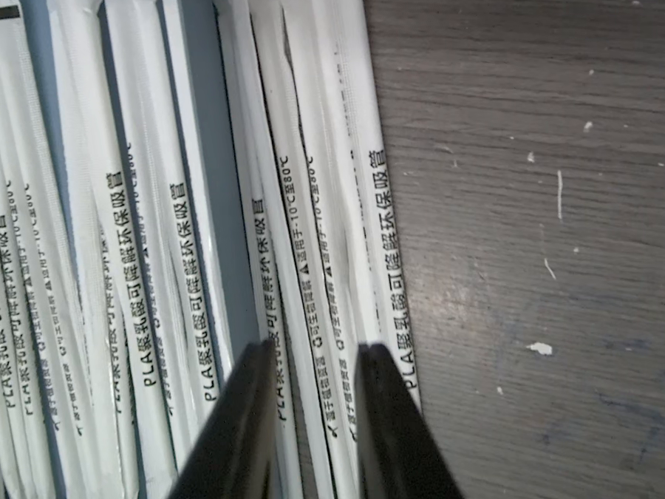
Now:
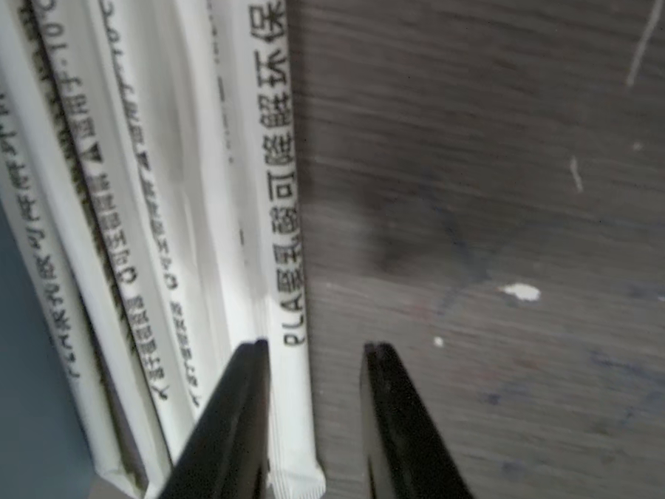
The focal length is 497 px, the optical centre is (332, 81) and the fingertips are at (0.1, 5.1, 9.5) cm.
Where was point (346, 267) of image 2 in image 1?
[437, 336]
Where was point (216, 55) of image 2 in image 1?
[361, 217]
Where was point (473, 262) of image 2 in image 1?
[507, 328]
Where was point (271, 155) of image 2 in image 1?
[389, 265]
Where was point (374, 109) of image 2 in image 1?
[438, 239]
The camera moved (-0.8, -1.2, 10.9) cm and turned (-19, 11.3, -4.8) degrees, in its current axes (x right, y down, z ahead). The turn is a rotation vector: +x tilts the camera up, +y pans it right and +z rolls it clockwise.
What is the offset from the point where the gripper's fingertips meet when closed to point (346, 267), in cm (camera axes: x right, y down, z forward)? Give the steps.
In image 1: (437, 336)
Lens distortion: small, but non-square pixels can throw off triangulation
Depth by eye: about 10.8 cm
Right of the camera: about 0.3 cm
Down from the camera: about 3.8 cm
From the fingertips = (right, down, depth) - fingertips = (0.3, 3.8, 10.8) - (0.1, 5.1, 9.5) = (0.2, -1.3, 1.3) cm
Between the fingers? no
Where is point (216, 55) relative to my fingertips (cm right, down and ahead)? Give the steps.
In image 1: (361, 217)
Lens distortion: small, but non-square pixels can throw off triangulation
Depth by eye: about 8.6 cm
Right of the camera = (x - centre x) * depth / focal length = (216 - 332) * 8.6 / 497 = -2.0 cm
Down from the camera = (y - centre y) * depth / focal length = (55 - 81) * 8.6 / 497 = -0.4 cm
From the fingertips = (right, down, depth) - fingertips = (-2.0, -0.4, 8.6) - (0.1, 5.1, 9.5) = (-2.1, -5.5, -0.9) cm
Between the fingers? no
